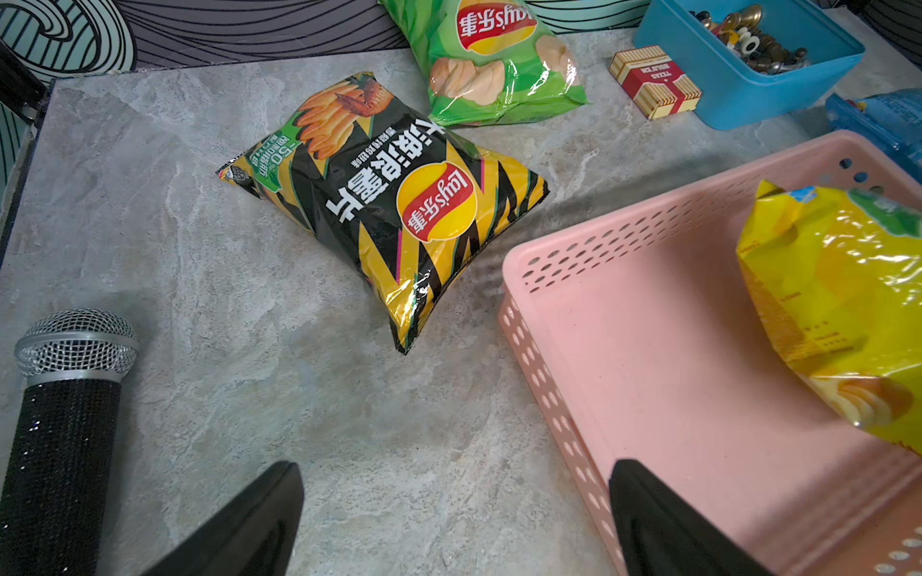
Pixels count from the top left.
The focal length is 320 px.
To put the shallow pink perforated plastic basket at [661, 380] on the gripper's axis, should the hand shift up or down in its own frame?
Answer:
Go down.
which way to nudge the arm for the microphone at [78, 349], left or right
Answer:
Hmm, left.
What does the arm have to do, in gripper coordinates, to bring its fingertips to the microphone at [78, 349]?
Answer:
Shift 21.4 centimetres left, 2.1 centimetres down and 8.8 centimetres forward.
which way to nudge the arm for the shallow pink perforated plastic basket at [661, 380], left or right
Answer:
Hmm, right.
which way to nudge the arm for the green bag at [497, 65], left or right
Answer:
Hmm, right.
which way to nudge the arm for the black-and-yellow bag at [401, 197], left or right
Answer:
Hmm, left.
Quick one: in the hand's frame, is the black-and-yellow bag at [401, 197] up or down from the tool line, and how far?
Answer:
You'd move 4.2 centimetres up.
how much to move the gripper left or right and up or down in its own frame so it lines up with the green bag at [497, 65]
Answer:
To center the green bag at [497, 65] on the tool axis, the gripper moves 3.9 centimetres right and 12.9 centimetres up.
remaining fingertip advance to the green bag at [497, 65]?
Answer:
I'd say 28.8 centimetres.
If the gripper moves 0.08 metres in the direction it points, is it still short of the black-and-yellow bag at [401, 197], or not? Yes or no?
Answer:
Yes
